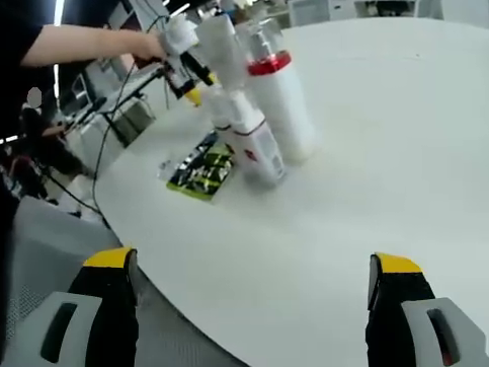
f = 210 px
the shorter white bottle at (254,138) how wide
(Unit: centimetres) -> 4.3cm
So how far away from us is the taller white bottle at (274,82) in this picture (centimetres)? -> 19.4cm
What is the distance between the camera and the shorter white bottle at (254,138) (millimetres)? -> 200mm
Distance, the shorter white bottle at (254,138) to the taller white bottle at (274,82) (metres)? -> 0.057m
